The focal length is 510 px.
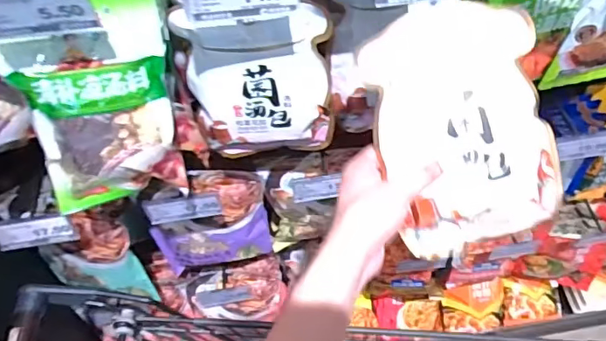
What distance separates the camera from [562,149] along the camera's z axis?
718 millimetres

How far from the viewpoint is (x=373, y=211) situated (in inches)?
17.25

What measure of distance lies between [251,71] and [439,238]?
0.858 ft

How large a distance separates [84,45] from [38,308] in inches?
13.64

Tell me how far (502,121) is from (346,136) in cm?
24.5

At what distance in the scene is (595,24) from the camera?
1.991ft

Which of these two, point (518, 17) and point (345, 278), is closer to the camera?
point (345, 278)

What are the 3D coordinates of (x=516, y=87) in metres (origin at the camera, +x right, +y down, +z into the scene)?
(0.199, -0.077, 0.464)

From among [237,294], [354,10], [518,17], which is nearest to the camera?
[518,17]

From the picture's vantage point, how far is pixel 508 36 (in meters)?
0.461

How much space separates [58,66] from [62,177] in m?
0.135

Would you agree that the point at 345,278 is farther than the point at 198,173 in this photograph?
No

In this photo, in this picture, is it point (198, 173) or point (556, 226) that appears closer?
point (198, 173)

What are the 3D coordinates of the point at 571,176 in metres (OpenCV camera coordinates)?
(0.473, 0.010, 0.869)

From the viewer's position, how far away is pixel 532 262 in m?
1.202

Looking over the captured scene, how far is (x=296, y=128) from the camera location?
619mm

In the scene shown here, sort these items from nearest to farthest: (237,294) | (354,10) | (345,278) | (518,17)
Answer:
(345,278) < (518,17) < (354,10) < (237,294)

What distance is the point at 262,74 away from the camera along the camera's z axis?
1.835 feet

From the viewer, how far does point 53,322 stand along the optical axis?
916 mm

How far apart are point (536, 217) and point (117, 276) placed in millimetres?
659

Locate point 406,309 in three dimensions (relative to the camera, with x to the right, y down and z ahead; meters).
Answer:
(0.271, 0.361, 1.320)

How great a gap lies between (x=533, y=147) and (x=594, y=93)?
0.442 meters

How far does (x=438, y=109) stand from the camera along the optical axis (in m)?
0.461
